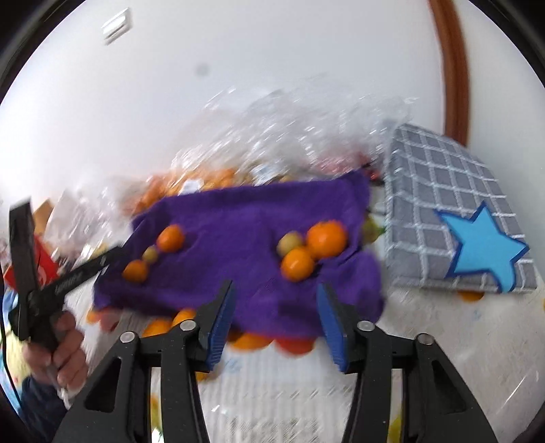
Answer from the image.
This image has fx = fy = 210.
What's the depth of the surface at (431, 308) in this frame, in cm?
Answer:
15.3 centimeters
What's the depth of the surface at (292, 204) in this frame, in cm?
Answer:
30.7 centimeters
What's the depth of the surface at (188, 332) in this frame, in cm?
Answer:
6.9 centimeters
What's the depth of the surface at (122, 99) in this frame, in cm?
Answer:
35.3 centimeters
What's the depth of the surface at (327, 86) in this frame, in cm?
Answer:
23.6 centimeters
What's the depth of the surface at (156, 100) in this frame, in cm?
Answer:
37.2 centimeters
